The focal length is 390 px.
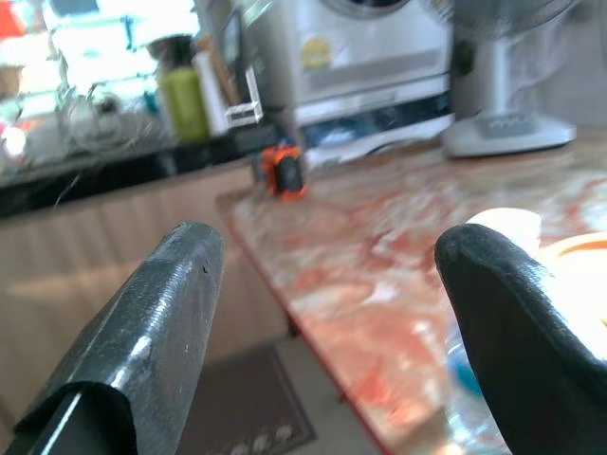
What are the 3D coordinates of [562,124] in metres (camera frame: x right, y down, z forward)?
(0.527, -0.208, 0.779)

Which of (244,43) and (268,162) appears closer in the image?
(268,162)

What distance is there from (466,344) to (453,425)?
0.184 m

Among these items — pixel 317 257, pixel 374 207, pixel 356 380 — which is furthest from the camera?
pixel 374 207

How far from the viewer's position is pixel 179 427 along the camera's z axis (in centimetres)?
7.1

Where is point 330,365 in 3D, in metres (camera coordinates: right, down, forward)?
(0.020, 0.113, 0.310)

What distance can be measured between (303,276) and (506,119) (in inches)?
24.96

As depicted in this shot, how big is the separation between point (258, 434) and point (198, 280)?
115.6 cm

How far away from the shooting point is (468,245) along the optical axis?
3.52 inches

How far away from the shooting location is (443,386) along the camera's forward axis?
0.269 metres

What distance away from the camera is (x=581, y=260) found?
0.292 metres

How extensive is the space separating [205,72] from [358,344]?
3.347ft

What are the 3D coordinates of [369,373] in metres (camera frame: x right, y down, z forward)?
(0.049, 0.113, 0.291)

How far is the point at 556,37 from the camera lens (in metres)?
1.001

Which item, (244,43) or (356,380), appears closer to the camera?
(356,380)

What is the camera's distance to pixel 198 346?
8.0cm

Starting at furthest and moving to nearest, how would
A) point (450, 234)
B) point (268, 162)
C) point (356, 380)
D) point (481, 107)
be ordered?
point (481, 107) → point (268, 162) → point (356, 380) → point (450, 234)

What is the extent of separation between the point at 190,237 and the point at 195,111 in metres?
1.193

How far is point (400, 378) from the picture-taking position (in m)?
0.282

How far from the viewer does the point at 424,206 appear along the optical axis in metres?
0.593

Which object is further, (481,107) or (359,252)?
(481,107)

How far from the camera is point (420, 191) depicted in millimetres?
658
